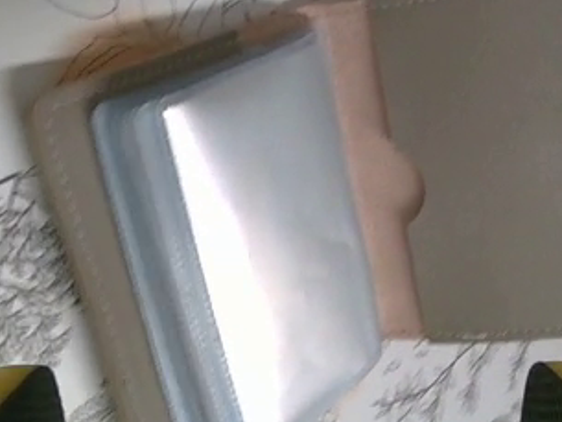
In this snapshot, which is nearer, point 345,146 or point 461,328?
point 345,146

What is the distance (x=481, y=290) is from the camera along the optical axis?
0.670ft

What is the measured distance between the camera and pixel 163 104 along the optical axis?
0.14 m

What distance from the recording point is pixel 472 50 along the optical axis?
17.7cm

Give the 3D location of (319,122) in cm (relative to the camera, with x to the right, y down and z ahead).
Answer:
(1.0, -2.2, 17.8)

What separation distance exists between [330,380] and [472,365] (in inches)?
3.79

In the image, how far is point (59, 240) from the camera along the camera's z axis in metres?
0.16

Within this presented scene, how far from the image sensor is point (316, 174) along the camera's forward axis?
180 mm

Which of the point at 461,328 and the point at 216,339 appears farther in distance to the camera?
the point at 461,328

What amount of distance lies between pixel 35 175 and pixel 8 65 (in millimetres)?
24

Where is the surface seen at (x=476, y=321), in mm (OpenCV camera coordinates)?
(56, 31, 209)

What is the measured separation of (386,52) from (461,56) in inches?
0.76

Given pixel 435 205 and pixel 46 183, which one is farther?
pixel 435 205

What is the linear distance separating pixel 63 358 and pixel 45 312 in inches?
0.47

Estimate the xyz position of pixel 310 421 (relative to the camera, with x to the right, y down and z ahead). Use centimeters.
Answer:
(0.8, 5.4, 19.2)

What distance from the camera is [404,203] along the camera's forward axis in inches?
7.90

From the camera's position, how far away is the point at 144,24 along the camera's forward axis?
16.0 cm

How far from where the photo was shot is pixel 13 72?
0.469 ft

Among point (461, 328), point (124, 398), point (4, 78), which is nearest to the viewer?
point (4, 78)

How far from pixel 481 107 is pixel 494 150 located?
0.039 feet

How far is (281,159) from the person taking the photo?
0.17m

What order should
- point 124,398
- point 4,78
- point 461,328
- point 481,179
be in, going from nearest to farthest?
1. point 4,78
2. point 124,398
3. point 481,179
4. point 461,328
